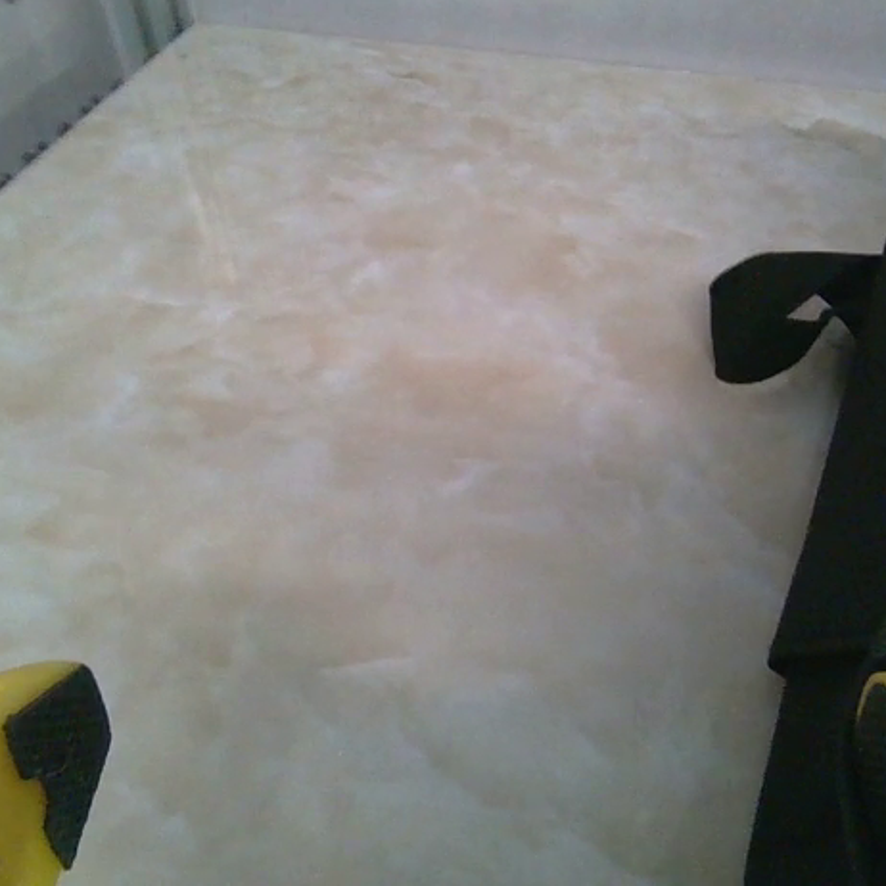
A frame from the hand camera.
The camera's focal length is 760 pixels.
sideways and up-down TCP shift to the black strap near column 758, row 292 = right by 9 cm, up by 0 cm
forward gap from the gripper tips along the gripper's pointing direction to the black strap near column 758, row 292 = 18 cm
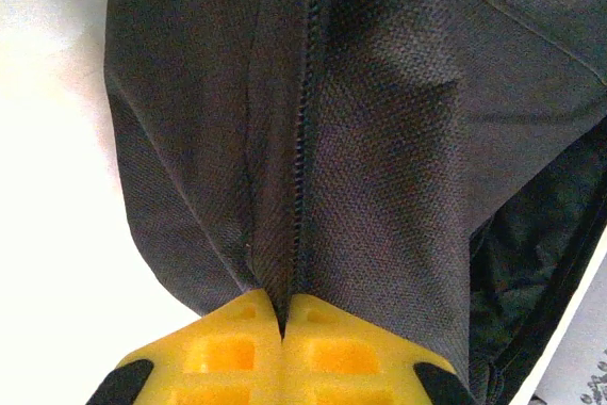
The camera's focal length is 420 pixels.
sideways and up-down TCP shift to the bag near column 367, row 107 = right by 2 cm, up by 4 cm
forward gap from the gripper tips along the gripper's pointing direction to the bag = 2 cm
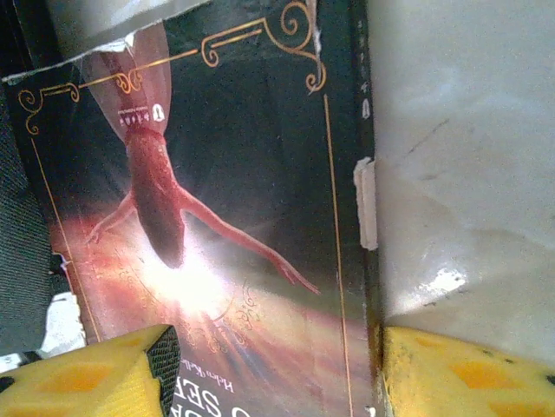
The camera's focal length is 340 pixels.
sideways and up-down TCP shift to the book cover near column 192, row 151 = left by 2 cm, up by 5 cm
